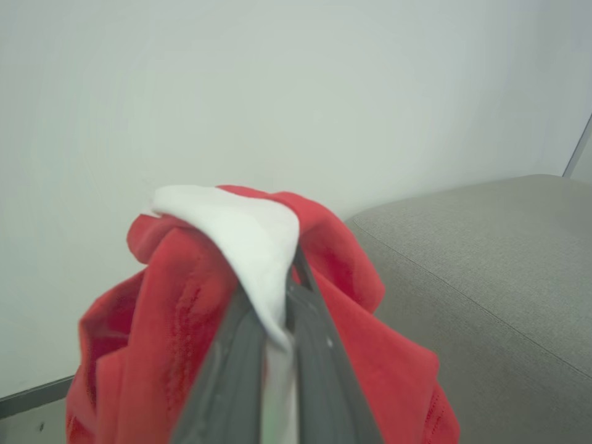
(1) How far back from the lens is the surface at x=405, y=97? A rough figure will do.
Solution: about 688 millimeters
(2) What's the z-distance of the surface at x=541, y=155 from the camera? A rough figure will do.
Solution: about 1238 millimeters
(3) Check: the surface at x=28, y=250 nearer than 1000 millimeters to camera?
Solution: yes
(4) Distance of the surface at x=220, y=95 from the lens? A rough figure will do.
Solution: about 475 millimeters
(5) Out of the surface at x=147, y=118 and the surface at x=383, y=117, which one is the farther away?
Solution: the surface at x=383, y=117
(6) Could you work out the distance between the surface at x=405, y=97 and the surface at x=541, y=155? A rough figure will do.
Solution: about 923 millimeters
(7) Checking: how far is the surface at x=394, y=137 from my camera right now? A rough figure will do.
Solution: about 729 millimeters
